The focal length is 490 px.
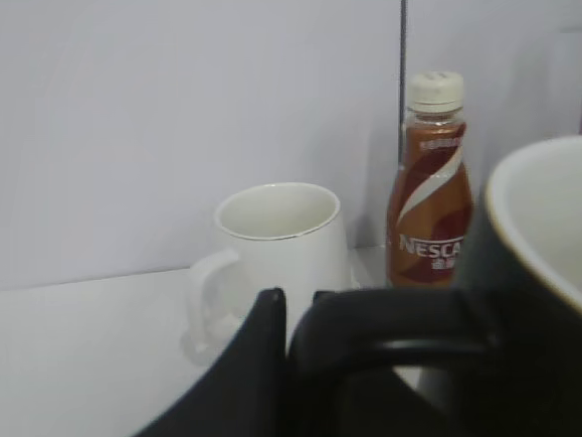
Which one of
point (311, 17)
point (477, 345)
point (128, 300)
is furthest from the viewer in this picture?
point (128, 300)

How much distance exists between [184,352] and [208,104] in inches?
7.03

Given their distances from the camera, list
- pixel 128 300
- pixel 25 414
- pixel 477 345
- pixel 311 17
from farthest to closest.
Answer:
1. pixel 128 300
2. pixel 311 17
3. pixel 25 414
4. pixel 477 345

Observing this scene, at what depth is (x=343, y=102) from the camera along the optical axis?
1.241 ft

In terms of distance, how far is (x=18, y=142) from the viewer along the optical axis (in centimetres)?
36.7

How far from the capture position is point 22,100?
354 millimetres

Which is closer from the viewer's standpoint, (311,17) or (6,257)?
(311,17)

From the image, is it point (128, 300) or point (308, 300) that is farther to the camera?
point (128, 300)

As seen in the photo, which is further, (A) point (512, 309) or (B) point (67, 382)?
(B) point (67, 382)

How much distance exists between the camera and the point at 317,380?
0.254ft

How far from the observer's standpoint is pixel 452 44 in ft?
1.205

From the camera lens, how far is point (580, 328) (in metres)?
0.065

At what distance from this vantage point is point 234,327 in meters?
0.312

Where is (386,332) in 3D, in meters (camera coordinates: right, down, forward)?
(0.014, 0.017, 0.076)

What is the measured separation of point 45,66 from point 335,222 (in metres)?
0.232

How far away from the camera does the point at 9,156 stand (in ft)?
1.218

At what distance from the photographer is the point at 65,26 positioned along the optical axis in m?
0.336

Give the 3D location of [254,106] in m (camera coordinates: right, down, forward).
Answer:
(-0.028, -0.086, 0.373)

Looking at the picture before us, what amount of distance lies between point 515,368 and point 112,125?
1.150 ft

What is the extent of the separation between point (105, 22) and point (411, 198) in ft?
0.787

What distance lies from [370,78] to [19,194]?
285mm

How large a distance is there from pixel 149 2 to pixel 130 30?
0.024 meters

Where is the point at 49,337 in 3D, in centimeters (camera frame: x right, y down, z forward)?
(-17.2, 8.4, 35.8)
